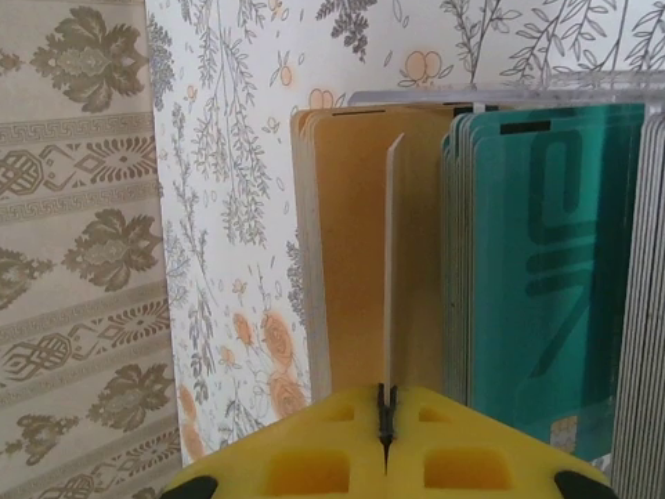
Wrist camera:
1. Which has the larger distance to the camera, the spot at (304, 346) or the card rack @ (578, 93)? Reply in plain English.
The farther one is the spot at (304, 346).
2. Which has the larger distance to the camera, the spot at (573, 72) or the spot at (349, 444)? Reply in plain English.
The farther one is the spot at (573, 72).
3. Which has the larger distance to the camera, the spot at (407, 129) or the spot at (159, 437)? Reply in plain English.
The farther one is the spot at (159, 437).
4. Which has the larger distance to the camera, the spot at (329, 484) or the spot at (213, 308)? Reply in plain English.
The farther one is the spot at (213, 308).
